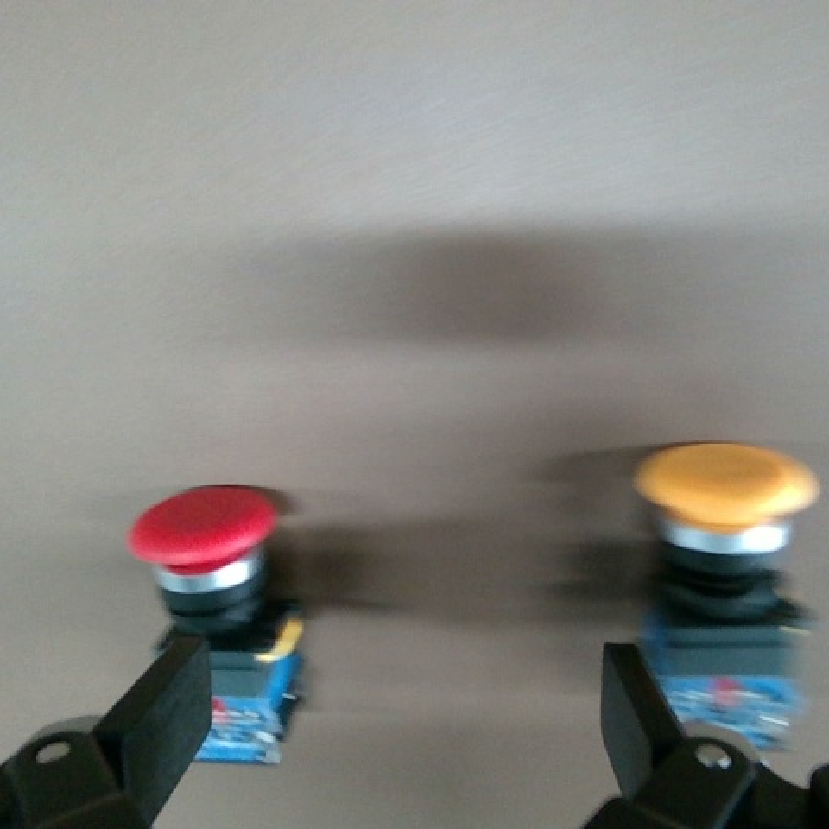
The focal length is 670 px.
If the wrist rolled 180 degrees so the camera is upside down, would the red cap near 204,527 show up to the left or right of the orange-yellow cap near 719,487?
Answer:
right
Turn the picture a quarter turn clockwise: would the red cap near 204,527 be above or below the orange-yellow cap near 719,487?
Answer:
above
